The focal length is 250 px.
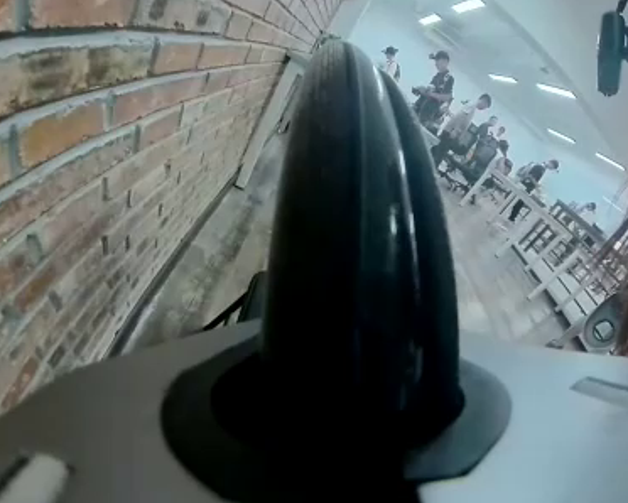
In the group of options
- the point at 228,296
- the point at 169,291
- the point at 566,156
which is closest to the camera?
the point at 169,291

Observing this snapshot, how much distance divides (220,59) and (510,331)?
2.43m

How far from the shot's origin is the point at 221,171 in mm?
955

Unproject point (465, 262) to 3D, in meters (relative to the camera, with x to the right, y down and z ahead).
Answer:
(1.408, 0.152, 2.197)

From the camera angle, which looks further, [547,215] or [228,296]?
[547,215]

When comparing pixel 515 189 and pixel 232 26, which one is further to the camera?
pixel 515 189

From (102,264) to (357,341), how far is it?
1.552 feet

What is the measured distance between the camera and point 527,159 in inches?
126.30

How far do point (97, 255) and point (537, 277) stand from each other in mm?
4143

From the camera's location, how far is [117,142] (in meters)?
0.26

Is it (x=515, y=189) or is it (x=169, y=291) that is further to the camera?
(x=515, y=189)

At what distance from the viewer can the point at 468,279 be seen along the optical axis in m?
2.00

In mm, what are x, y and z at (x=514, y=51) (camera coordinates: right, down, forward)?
(3390, -3170, 2652)

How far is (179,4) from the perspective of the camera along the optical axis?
19.3 cm

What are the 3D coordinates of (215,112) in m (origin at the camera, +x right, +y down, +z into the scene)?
(-0.248, -0.328, 0.536)

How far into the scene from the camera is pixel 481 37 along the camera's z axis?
287.4cm

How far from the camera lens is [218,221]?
1.13m

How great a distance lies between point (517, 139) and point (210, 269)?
4878 mm

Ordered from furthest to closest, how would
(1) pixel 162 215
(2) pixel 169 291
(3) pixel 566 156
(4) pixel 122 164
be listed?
(3) pixel 566 156
(2) pixel 169 291
(1) pixel 162 215
(4) pixel 122 164

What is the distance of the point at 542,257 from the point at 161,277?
3936 mm

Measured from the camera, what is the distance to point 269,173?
5.300 ft

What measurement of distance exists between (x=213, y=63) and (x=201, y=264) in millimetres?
736

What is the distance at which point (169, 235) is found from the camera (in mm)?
695
